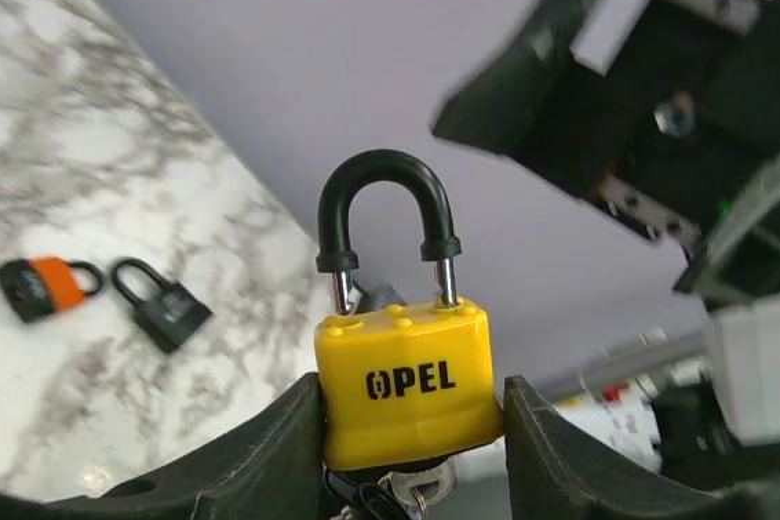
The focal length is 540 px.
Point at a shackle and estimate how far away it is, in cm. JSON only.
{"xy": [376, 166], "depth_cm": 12.9}
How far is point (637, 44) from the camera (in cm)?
22.6
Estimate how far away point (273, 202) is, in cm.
68.1
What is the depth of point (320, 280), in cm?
70.2
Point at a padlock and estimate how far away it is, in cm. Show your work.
Location: (407, 384)
Endpoints: (390, 150), (415, 461)
Apparent size = √((415 - 390)² + (461 - 150)²) = 312 px
Real size ≈ 7.6 cm
Depth = focal length · real size / apparent size = 540 · 7.6 / 312 = 13.2 cm
